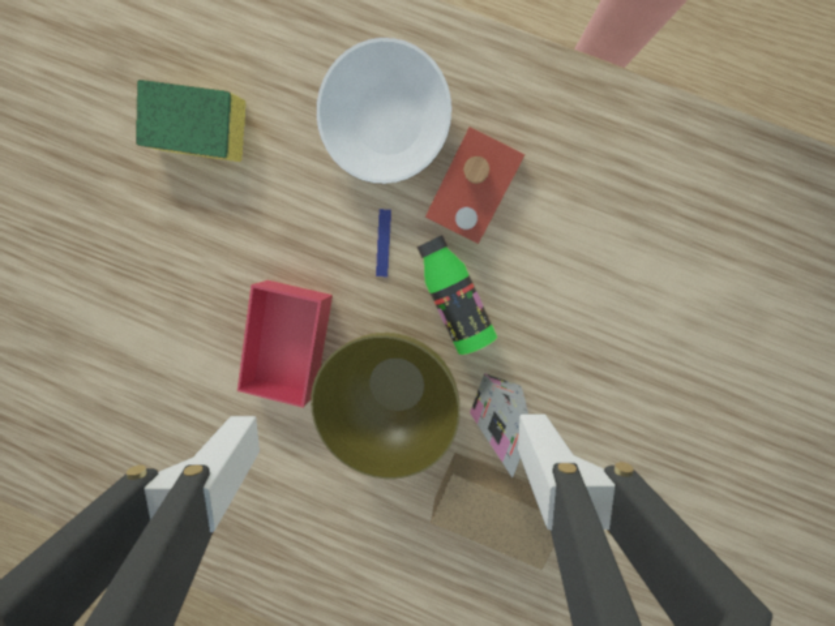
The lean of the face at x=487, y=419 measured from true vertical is 21°.
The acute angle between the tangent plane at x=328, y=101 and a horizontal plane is 58°.
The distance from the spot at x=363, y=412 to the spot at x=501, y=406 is 16.1 centimetres.
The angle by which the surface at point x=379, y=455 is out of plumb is 21°.
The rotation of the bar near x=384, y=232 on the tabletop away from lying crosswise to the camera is 86°.
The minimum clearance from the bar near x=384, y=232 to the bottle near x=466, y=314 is 3.6 centimetres.
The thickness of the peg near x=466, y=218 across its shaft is 2.1 centimetres.
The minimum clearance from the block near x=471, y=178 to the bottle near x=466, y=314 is 0.8 centimetres.
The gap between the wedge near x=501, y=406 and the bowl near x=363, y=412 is 3.3 centimetres.
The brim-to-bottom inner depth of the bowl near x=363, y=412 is 7.4 centimetres.
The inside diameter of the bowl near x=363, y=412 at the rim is 14.6 centimetres.
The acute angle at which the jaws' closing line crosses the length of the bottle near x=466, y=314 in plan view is 65°.
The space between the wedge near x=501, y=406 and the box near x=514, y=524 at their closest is 5.1 centimetres.
